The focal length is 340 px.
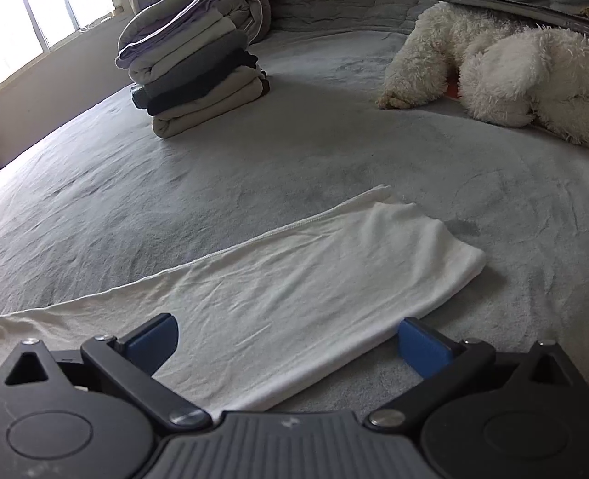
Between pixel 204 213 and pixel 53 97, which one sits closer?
pixel 204 213

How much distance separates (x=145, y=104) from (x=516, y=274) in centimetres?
52.9

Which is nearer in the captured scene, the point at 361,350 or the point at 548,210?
the point at 361,350

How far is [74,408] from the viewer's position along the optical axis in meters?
0.049

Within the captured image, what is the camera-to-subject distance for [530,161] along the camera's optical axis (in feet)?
0.711

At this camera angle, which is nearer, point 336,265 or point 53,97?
point 336,265

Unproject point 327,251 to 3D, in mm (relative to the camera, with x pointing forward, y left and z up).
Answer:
(207, -20, -8)

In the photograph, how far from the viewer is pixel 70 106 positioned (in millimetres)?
2080

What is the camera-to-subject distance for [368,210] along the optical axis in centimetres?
22.5

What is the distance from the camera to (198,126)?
0.502m

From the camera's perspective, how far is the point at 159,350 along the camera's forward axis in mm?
108

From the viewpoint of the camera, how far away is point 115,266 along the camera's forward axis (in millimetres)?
272

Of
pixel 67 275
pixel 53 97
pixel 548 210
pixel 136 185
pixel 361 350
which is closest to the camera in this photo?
pixel 361 350

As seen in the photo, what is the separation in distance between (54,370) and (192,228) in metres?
0.226

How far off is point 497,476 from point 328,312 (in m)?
0.139

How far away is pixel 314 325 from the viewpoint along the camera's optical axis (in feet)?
0.561

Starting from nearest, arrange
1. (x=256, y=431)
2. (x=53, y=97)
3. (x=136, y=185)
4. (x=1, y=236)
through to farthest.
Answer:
(x=256, y=431) → (x=136, y=185) → (x=1, y=236) → (x=53, y=97)

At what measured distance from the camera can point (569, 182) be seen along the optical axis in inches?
7.37

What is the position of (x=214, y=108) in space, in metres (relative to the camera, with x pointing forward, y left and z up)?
(0.499, 0.124, 0.205)

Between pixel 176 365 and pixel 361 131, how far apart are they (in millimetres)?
264

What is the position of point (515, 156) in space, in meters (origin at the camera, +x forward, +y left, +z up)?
(0.226, -0.176, 0.065)

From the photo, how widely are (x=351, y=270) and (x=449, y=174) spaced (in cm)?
11.5

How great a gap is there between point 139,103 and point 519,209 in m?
0.518
